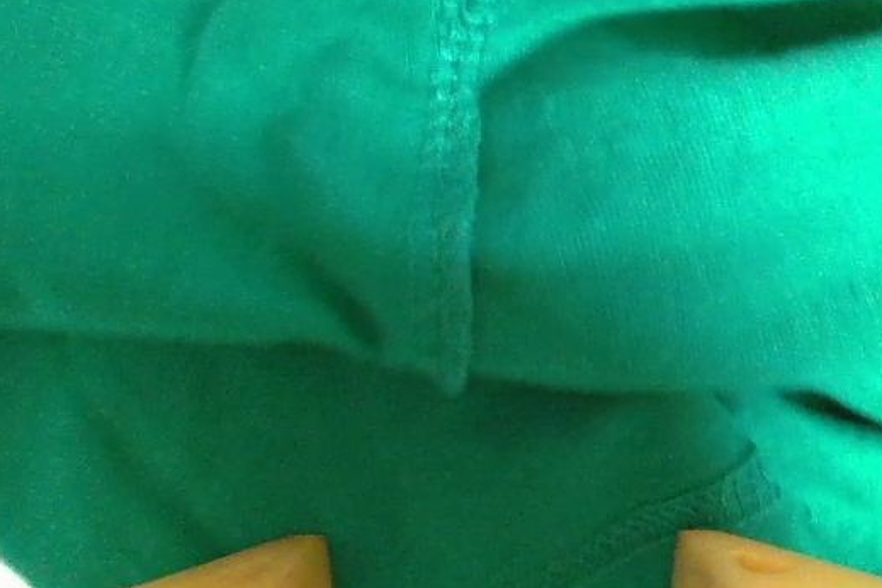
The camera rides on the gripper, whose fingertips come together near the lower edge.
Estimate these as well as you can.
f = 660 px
(1) How far are the pincers' tips from the t-shirt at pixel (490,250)?
Solution: 0.047 m.
